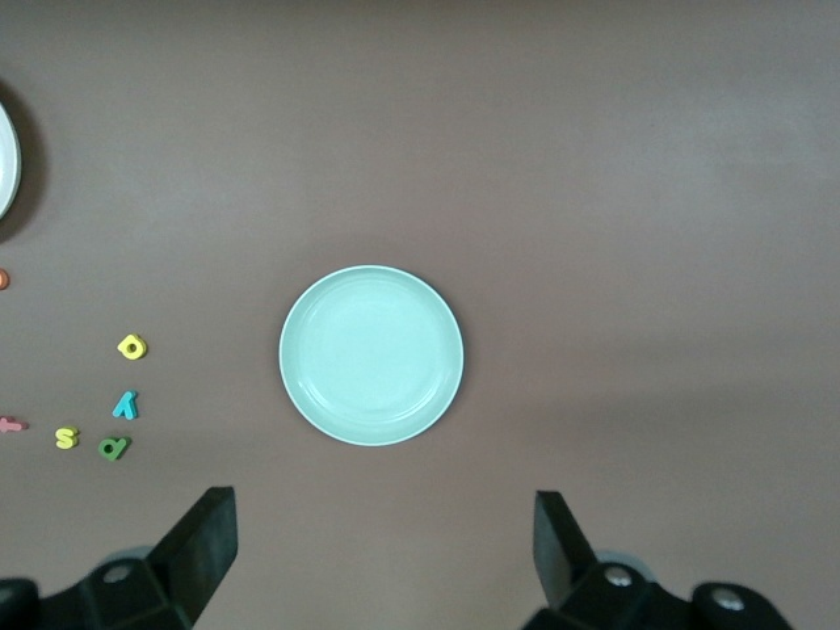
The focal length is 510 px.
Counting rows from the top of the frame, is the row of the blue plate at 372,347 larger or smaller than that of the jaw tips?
smaller
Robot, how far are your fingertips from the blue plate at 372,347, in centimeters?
around 40.7 cm
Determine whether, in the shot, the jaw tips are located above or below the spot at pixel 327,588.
above
